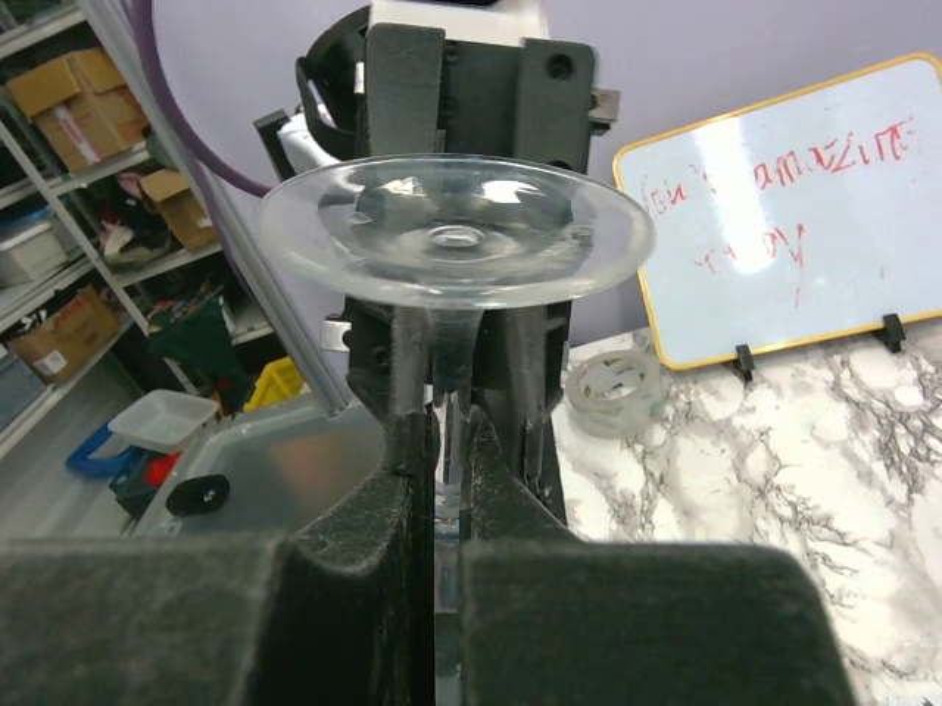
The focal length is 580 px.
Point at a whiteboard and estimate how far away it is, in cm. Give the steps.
Location: (792, 205)
Endpoints: (773, 101), (825, 338)
Span in the image = sqrt((825 - 773)**2 + (338 - 101)**2) = 243 px
Actual span ~ 27.4 cm
Depth = focal length * actual span / span in the image = 580 * 27.4 / 243 = 65.4 cm
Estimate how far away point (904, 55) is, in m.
0.61
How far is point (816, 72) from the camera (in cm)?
67.9
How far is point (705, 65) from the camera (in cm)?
67.6
